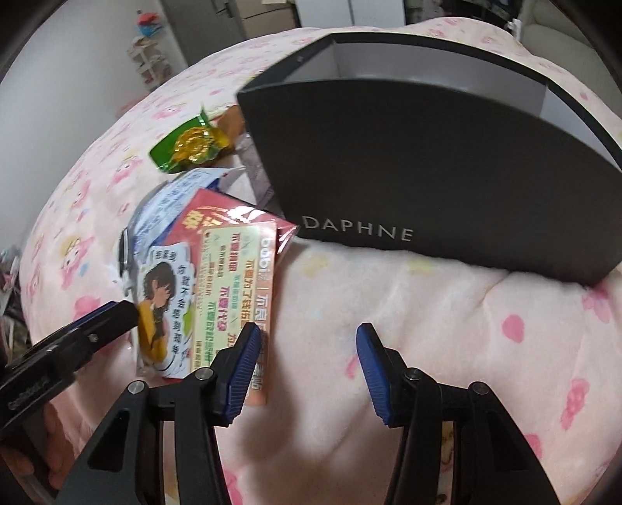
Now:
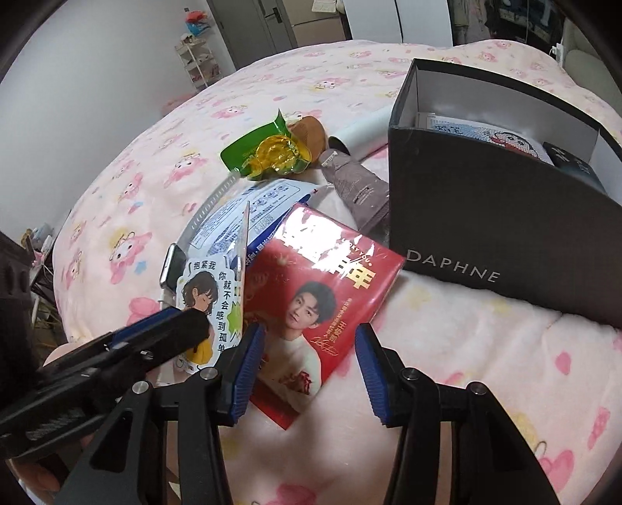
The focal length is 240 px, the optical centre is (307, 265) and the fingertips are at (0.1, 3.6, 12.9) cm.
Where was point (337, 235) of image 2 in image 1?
[231, 212]
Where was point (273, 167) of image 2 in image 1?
[190, 158]
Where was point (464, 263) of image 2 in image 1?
[367, 222]
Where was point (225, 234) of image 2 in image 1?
[144, 227]
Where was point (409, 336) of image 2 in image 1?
[305, 307]
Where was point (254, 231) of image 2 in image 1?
[166, 220]
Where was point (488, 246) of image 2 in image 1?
[397, 203]
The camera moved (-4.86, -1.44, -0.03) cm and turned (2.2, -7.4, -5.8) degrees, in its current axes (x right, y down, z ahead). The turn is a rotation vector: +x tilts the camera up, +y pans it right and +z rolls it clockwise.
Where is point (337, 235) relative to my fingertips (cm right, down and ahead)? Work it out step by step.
In image 1: (231, 212)
Lens distortion: small
Without the rotation = (231, 212) rotated by (-2.2, 7.4, 5.8) degrees = (269, 217)
Parallax in x = 269 − 337 = -68 px
Pixels from centre = 269 − 307 = -38 px
Depth = (focal length × move right − pixels from centre × move ahead) ÷ parallax = (240 × (-4.86) − (-38) × (-0.03)) ÷ (-68) = (-1166.4 − 1.14) ÷ (-68) = -1167.54 ÷ (-68) = 17.2 cm
Right of the camera = (x − centre x) × depth ÷ focal length = (337 − 307) × 17.2 ÷ 240 = 2.1 cm
Down from the camera = (y − centre y) × depth ÷ focal length = (235 − 265) × 17.2 ÷ 240 = -2.1 cm
Offset = (right, down, depth) − fingertips = (2.1, -2.1, 17.2) − (0.1, 3.6, 12.9) = (2.0, -5.7, 4.3) cm
If I closed now, would that point be between the fingertips? no
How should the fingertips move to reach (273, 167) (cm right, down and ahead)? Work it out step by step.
In image 1: (190, 158)
Lens distortion: too large to triangulate
Depth by eye ≈ 23.7 cm
Right of the camera ≈ -3.6 cm
Down from the camera ≈ -10.4 cm
Offset = (right, down, depth) − fingertips = (-3.6, -10.4, 23.7) − (0.1, 3.6, 12.9) = (-3.7, -14.0, 10.8) cm
If I closed now, would that point be between the fingertips? no
